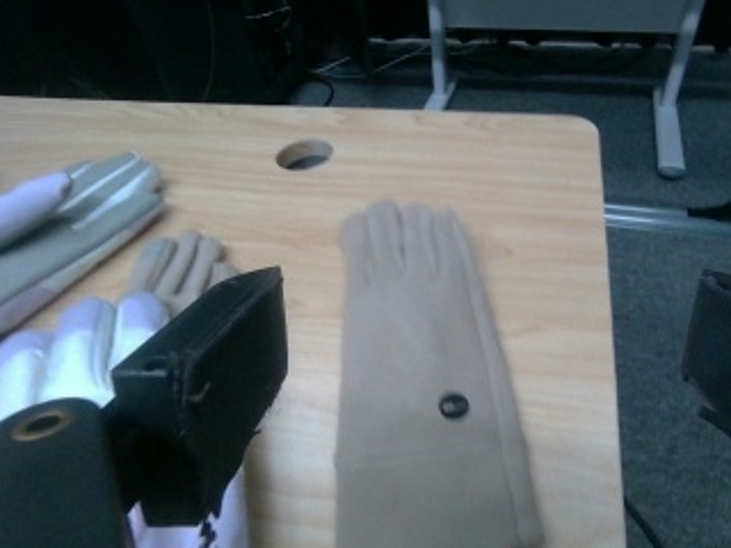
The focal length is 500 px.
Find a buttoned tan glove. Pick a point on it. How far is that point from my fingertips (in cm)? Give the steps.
Where the fingertips would meet: at (474, 302), depth ≈ 11.2 cm
Buttoned tan glove: at (428, 377), depth ≈ 25.3 cm
Forward = object depth - fingertip depth = 25.3 - 11.2 = 14.1 cm
Right of the fingertips ≈ -1.2 cm
Down from the fingertips ≈ 4.7 cm
Distance = √(forward² + right² + down²) = √(14.1² + (-1.2)² + 4.7²) = 14.9 cm
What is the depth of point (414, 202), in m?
0.375
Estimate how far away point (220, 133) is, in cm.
47.3
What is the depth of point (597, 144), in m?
0.422
